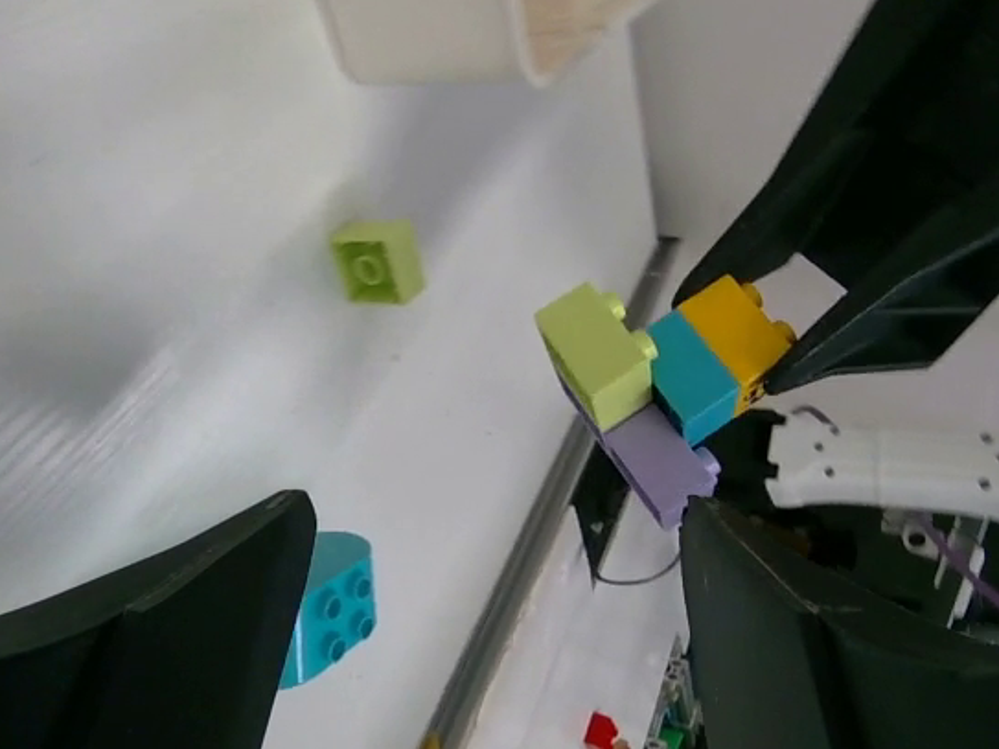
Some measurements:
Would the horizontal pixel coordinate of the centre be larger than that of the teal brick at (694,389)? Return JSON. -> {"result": "no"}
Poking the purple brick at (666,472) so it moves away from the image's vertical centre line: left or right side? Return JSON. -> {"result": "left"}
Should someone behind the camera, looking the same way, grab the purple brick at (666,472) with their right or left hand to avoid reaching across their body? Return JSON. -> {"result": "right"}
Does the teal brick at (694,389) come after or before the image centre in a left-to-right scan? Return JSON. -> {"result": "after"}
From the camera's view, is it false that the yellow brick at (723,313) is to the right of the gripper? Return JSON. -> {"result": "no"}
